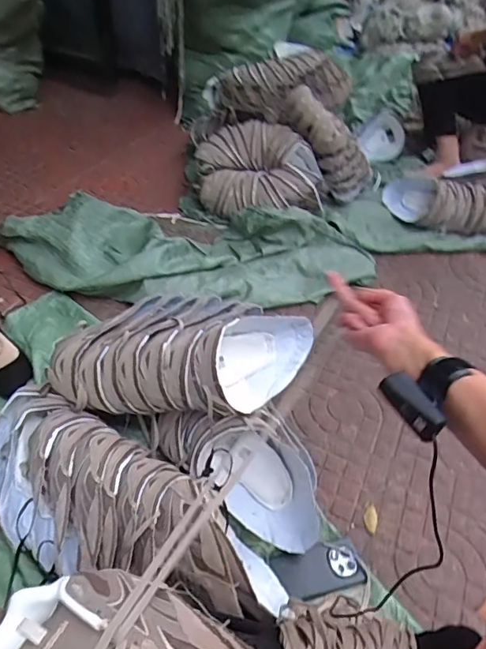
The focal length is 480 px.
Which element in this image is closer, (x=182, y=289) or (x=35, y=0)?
(x=182, y=289)

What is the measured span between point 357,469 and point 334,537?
0.162 meters

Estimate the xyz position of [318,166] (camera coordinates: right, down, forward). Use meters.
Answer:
(0.228, -0.477, 1.454)

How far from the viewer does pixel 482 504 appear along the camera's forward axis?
35.90 inches

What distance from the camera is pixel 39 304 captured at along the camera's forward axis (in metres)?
1.144

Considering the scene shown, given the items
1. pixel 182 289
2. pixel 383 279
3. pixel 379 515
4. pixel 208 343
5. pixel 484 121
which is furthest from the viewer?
pixel 484 121

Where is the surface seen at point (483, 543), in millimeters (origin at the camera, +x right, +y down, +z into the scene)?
(432, 394, 867)

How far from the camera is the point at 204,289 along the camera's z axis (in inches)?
46.45

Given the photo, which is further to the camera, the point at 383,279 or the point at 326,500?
the point at 383,279

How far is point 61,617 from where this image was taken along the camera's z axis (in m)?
0.383

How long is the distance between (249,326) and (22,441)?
0.434 meters

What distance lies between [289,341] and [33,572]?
556 millimetres

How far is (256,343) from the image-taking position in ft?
2.861

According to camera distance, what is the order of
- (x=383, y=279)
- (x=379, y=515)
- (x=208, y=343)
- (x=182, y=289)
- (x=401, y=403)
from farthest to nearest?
(x=383, y=279) > (x=182, y=289) > (x=379, y=515) > (x=208, y=343) > (x=401, y=403)

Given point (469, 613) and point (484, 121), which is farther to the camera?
point (484, 121)

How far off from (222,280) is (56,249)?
430 millimetres

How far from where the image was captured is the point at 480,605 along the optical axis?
2.573 ft

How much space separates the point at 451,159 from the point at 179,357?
1504 mm

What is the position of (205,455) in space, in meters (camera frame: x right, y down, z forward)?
(-0.063, 0.222, 0.817)

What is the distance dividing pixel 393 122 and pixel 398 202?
0.490m

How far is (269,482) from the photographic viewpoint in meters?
0.833

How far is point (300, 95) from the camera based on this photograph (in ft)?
4.506

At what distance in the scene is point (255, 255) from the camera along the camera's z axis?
1354mm
